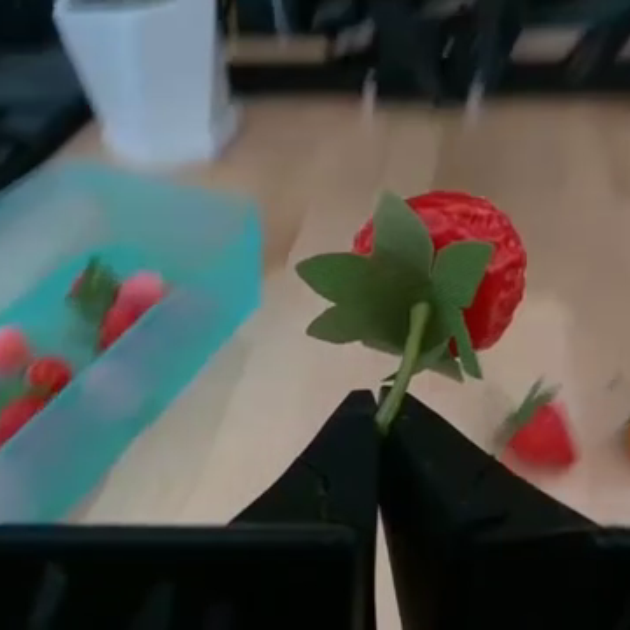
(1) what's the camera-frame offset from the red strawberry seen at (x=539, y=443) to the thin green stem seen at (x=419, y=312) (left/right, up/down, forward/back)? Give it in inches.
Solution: left: 3.4 in, up: 2.3 in, back: 6.5 in
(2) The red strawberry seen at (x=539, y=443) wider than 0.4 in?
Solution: yes
